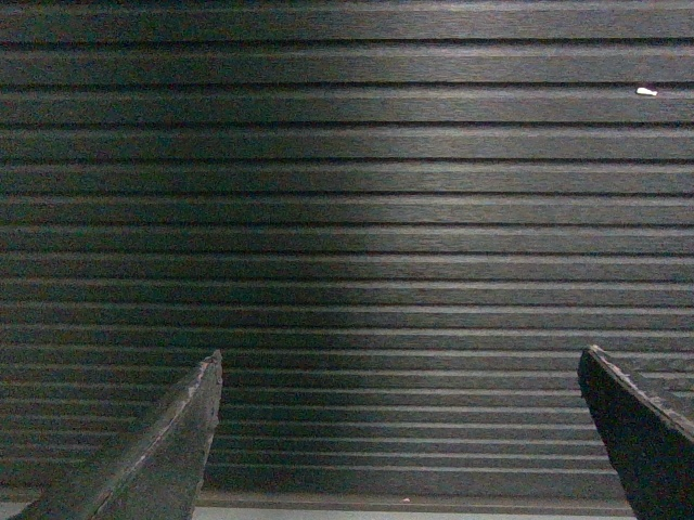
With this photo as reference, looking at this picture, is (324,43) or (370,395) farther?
(370,395)

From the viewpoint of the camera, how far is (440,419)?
1.310ft

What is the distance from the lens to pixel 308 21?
0.794ft

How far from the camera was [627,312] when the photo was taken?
33.7 cm

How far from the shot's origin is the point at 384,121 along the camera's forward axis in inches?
10.55

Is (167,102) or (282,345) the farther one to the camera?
(282,345)

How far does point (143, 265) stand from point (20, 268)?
101 mm

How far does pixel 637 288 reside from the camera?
0.326m

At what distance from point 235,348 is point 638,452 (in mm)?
320

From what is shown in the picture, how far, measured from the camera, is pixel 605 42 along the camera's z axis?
9.68 inches

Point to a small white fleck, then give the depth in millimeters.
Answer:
(644, 91), 257 millimeters

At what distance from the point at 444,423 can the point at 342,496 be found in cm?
12.3

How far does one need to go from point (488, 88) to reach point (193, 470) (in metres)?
0.252

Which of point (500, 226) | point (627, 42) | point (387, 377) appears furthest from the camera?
point (387, 377)

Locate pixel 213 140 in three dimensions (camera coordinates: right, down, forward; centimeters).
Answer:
(-9.1, -8.2, 27.6)

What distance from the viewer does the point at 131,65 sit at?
257mm

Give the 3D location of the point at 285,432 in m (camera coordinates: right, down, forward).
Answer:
(-0.065, 0.152, 0.401)

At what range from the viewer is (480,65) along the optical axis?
0.827 feet
